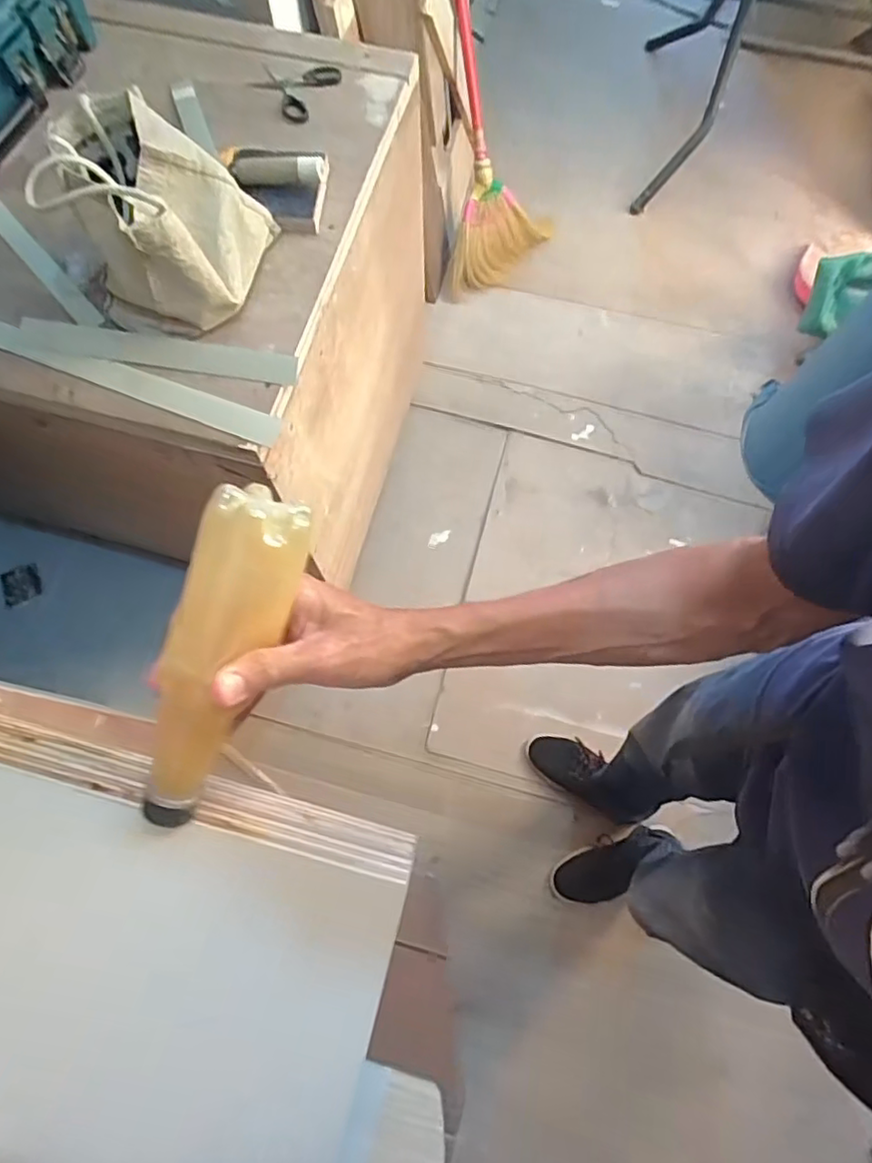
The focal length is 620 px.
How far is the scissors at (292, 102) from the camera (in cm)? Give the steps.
Opposite edges: (253, 84), (339, 84)
Actual size across the view ≈ 12.1 cm
Size in the image = 339 − 253 = 86 px
Depth = focal length × actual size / size in the image = 620 × 12.1 / 86 = 87.2 cm
